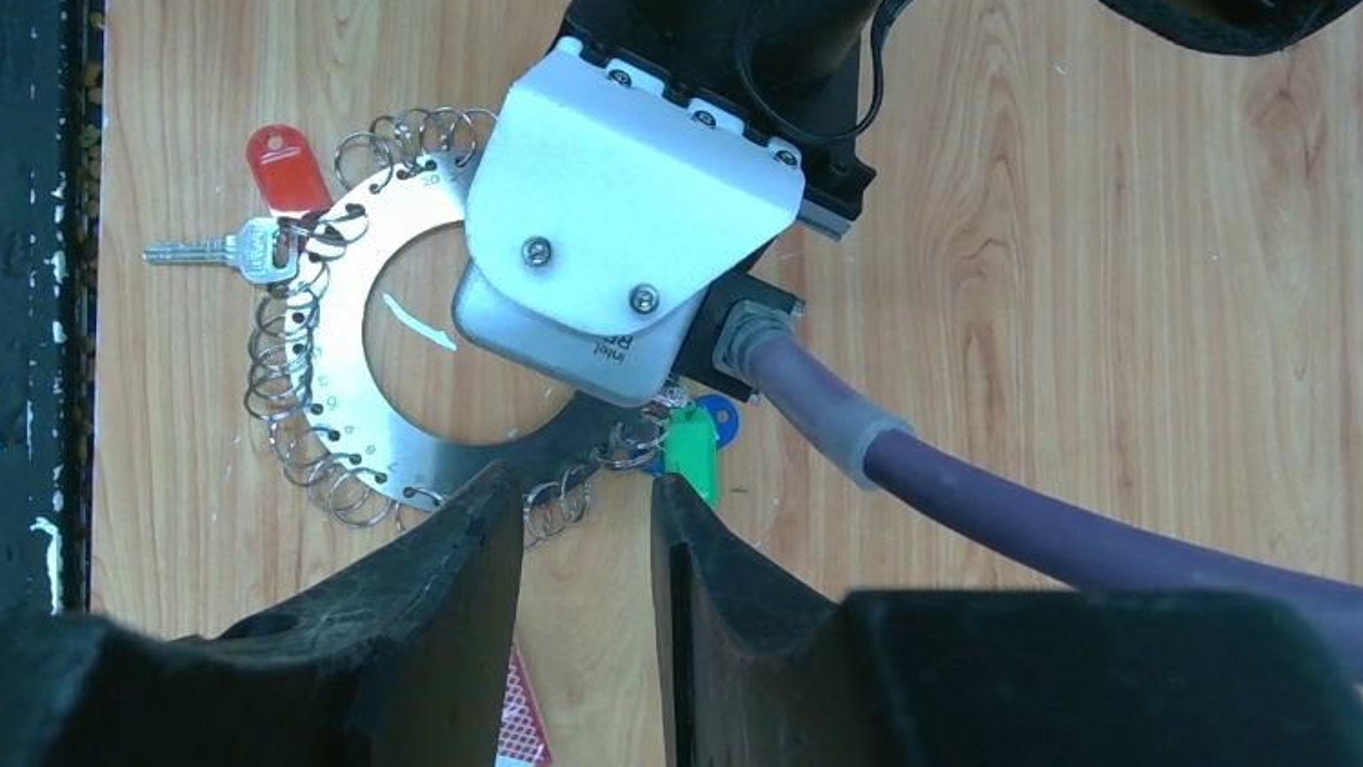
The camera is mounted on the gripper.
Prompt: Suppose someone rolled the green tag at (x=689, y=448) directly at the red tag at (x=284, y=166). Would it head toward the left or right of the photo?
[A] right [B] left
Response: B

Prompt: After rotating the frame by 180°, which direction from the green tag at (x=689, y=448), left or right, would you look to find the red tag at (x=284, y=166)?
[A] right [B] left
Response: A

